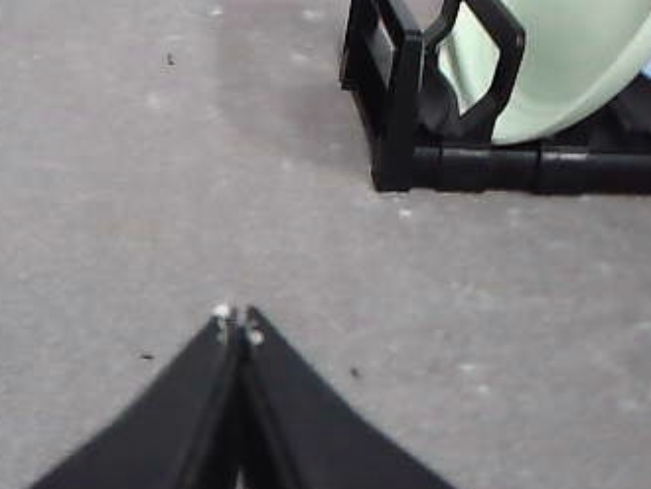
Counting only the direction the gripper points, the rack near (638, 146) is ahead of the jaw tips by 28.9 cm.
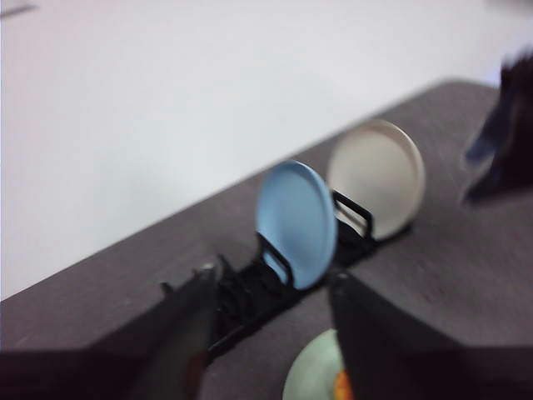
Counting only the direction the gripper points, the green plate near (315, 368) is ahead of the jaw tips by 26.9 cm.
